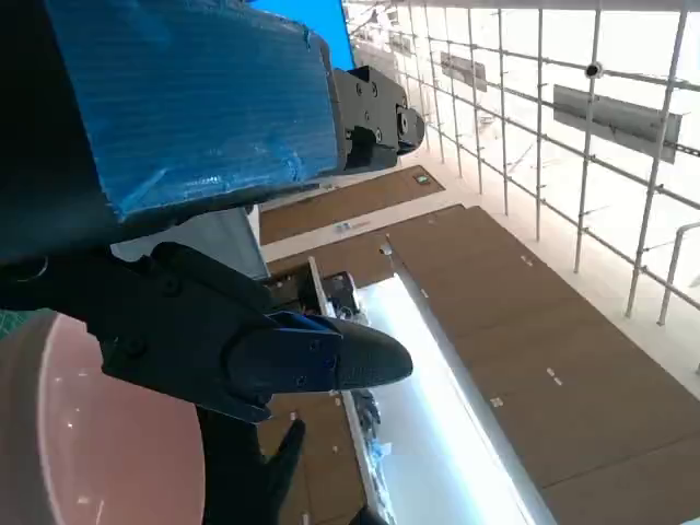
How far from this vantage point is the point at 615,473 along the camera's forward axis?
6.608 feet

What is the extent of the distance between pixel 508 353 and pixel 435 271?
98.0 centimetres

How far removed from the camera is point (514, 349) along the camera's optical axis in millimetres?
2707

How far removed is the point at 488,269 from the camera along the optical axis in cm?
338.3

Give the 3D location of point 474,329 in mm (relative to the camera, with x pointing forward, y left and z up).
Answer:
(2897, -849, -436)

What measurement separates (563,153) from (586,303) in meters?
1.349

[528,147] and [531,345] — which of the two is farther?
[528,147]

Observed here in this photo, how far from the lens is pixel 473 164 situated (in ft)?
16.044

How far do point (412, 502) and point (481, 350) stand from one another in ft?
3.289

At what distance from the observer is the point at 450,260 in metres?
3.559

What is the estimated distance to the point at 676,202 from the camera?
2.684 metres

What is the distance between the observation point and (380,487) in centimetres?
231.5

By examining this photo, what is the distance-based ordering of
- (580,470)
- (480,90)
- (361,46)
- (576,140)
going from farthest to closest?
(361,46) > (480,90) > (576,140) > (580,470)

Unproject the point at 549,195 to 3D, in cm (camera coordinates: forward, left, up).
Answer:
(381.6, -179.8, 62.6)

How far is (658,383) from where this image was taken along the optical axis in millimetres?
2343

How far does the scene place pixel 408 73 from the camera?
5.700 m

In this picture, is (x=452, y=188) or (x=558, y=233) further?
(x=452, y=188)

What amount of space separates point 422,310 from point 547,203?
1.641 metres

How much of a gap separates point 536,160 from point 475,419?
8.201 ft

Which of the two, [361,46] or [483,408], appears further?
[361,46]

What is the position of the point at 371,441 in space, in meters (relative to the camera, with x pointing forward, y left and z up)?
(2.531, -0.135, -1.042)

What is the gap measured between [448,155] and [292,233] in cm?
226.2

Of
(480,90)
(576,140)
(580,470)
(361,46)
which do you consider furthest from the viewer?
(361,46)
